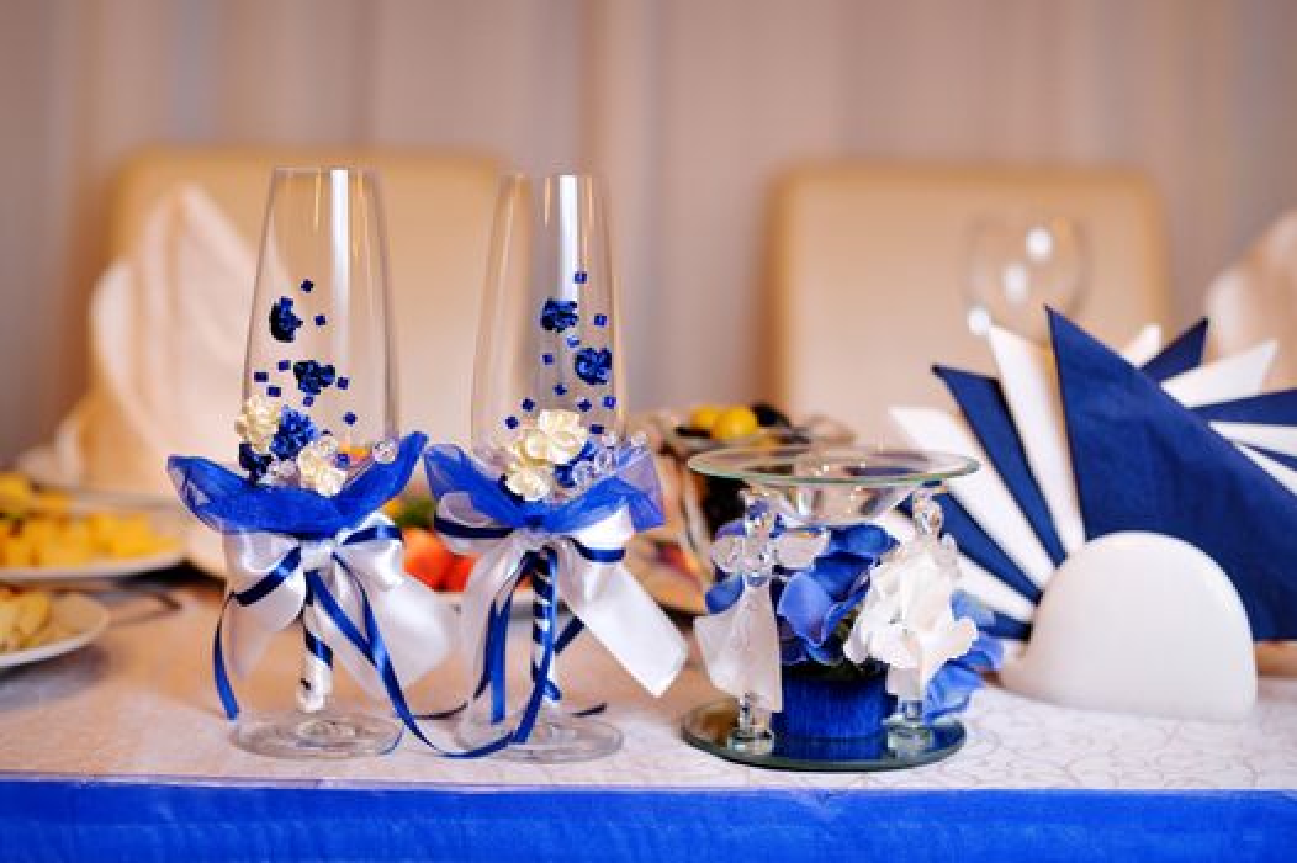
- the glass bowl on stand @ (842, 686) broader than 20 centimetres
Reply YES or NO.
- NO
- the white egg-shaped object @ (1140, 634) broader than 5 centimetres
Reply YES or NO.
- YES
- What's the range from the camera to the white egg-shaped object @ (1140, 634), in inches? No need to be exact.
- roughly 48 inches
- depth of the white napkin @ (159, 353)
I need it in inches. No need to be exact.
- roughly 67 inches
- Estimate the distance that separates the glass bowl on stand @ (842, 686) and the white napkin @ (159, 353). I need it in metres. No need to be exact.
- roughly 0.68 metres
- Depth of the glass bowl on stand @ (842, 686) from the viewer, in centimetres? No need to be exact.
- roughly 115 centimetres
